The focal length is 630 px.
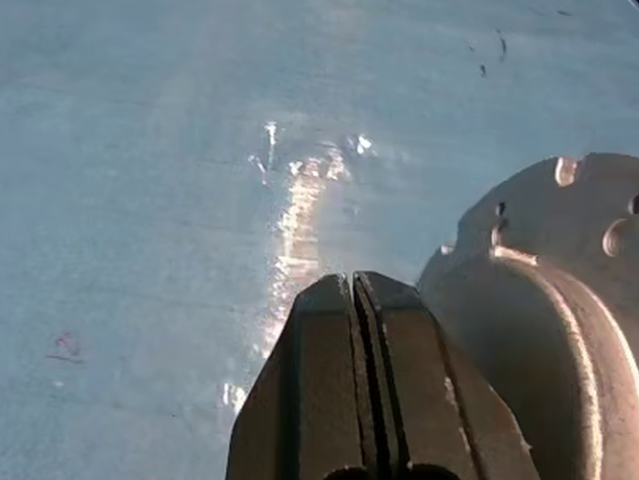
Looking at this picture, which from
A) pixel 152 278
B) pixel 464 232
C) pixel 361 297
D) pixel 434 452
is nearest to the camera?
pixel 434 452

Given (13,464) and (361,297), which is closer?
(361,297)

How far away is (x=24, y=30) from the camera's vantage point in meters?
0.298

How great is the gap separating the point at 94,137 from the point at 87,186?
0.030m

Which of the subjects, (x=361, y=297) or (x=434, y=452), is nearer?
(x=434, y=452)

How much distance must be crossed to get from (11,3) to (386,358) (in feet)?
1.057

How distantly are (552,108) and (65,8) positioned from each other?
269 millimetres

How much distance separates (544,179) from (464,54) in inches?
10.52

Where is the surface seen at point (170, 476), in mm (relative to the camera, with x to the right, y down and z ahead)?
(-41, 65, 172)

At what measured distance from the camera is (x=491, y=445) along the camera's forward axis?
0.219 ft

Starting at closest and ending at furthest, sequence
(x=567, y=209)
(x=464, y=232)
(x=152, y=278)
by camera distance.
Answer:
(x=567, y=209), (x=464, y=232), (x=152, y=278)

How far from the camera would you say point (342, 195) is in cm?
26.2

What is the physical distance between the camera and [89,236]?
0.735ft

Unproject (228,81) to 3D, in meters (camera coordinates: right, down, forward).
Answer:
(-0.045, -0.078, 0.301)

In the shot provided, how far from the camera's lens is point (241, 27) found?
0.334m

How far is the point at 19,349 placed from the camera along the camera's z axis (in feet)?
0.626

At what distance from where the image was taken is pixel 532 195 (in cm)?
11.8

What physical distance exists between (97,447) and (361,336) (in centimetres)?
12.4

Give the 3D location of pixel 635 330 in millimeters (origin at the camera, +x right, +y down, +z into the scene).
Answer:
(45, 13, 90)

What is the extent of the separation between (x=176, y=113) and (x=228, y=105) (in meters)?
0.025

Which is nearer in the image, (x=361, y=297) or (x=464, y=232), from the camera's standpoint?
(x=361, y=297)

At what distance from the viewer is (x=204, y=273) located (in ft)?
0.732

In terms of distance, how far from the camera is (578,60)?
384 mm
